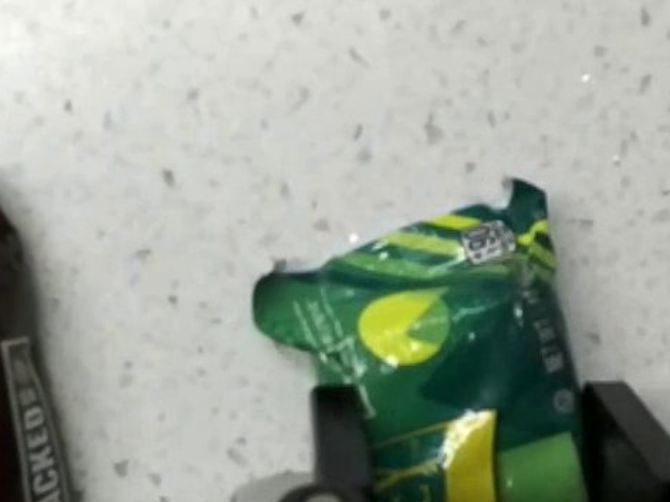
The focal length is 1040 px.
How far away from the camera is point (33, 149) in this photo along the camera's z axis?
0.618 feet

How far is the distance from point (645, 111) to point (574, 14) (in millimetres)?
21

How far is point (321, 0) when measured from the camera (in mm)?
188

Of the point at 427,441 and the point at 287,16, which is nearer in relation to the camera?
the point at 427,441

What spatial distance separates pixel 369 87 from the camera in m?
0.187

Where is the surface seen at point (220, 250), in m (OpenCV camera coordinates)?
(-0.021, 0.000, 0.188)

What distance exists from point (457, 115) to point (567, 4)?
0.026 metres

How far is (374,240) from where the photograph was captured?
18.7cm

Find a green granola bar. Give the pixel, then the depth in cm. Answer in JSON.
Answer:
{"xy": [454, 338], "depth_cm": 16.3}

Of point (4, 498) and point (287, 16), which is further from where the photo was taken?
point (287, 16)

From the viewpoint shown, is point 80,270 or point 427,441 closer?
point 427,441

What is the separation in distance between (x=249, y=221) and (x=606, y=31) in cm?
7.1

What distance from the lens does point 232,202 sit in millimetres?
188

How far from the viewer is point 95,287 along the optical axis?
7.40 inches

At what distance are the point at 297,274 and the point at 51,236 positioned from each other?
47 mm

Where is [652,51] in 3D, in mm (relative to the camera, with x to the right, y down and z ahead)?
(55, -34, 186)

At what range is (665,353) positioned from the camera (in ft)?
0.612

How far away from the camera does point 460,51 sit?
0.187m
